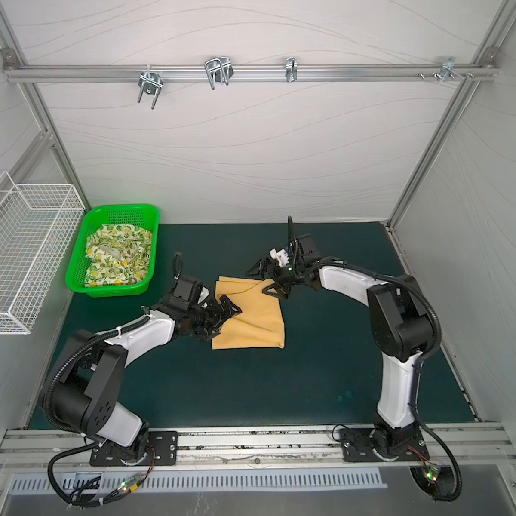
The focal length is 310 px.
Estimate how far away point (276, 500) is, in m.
0.696
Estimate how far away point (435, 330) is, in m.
0.559
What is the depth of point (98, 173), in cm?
108.3
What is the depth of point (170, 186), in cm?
112.4
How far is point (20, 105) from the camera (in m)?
0.845
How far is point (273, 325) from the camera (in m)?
0.938
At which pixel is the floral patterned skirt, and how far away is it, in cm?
(115, 254), 108.7 cm
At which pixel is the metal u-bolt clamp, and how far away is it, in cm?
(151, 82), 80.9 cm
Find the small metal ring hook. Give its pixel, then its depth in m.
(292, 72), 0.797 m
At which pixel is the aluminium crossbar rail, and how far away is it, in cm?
(12, 74), 79.1 cm
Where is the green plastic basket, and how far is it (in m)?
(147, 217), 1.191 m
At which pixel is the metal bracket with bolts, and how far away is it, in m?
(447, 69), 0.787 m
